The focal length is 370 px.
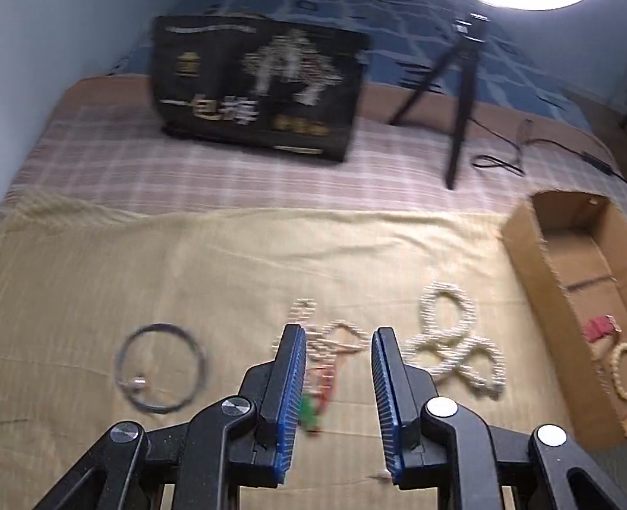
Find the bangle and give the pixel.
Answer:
(160, 367)

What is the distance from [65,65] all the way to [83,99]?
0.238 feet

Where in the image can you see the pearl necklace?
[451, 339]

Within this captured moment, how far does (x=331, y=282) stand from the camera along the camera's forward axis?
0.315 m

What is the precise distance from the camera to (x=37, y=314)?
256 mm

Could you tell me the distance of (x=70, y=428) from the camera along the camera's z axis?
21.4 cm

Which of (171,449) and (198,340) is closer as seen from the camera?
(171,449)

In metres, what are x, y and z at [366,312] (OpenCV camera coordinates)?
(0.044, 0.048, 0.302)

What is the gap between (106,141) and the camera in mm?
391

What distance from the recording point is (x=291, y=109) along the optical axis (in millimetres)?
361

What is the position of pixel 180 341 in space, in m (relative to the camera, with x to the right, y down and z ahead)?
(-0.105, 0.068, 0.270)

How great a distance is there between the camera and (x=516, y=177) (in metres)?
0.437

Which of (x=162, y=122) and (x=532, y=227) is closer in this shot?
(x=532, y=227)

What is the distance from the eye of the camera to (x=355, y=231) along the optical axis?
0.348 meters

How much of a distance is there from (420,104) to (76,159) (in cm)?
48.7

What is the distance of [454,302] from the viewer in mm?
316

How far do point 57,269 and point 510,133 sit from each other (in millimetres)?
630

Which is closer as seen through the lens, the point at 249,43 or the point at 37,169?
the point at 249,43

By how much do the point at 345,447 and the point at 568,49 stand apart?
211.9 cm
